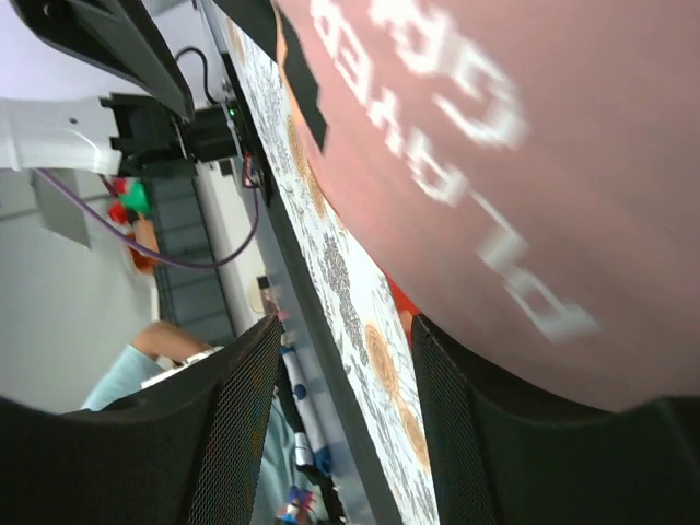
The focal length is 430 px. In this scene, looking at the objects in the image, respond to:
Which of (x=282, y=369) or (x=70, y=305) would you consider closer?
(x=282, y=369)

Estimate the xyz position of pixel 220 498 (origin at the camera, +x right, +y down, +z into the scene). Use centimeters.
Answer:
(-2.5, 4.4, 8.1)

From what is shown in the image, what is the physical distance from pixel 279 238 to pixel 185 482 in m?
0.448

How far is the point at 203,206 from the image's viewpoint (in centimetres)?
268.9

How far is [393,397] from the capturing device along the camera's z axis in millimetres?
226

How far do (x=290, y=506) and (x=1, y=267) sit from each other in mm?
2673

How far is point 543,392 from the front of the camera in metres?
0.082

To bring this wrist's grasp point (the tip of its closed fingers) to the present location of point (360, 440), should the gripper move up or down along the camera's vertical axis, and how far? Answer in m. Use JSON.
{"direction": "down", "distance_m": 0.128}

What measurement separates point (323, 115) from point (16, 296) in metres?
3.131

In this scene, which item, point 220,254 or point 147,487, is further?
point 220,254

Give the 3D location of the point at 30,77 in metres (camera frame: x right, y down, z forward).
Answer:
(-0.481, -0.286, 0.638)

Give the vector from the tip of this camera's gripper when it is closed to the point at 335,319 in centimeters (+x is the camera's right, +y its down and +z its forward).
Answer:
(-1.0, 1.9, 16.6)

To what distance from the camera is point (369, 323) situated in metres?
0.230

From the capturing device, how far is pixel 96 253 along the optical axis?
264.1cm

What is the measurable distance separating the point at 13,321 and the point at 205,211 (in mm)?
1271

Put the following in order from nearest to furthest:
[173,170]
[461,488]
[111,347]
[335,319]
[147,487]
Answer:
1. [147,487]
2. [461,488]
3. [335,319]
4. [173,170]
5. [111,347]

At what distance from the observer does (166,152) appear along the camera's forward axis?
0.458 m

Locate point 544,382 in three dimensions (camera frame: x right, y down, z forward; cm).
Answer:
(4.0, 2.4, 8.8)

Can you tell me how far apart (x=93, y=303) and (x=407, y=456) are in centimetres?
282.1

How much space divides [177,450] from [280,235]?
444mm

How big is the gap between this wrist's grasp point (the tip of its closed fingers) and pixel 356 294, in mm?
89

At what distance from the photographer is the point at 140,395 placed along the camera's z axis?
3.14 inches

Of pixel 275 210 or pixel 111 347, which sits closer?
pixel 275 210

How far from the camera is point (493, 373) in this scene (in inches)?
3.62

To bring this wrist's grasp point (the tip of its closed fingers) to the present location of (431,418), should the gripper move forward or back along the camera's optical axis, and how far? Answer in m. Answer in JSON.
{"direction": "back", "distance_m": 0.035}

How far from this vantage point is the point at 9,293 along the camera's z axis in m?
2.527

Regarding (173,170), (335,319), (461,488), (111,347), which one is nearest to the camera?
(461,488)
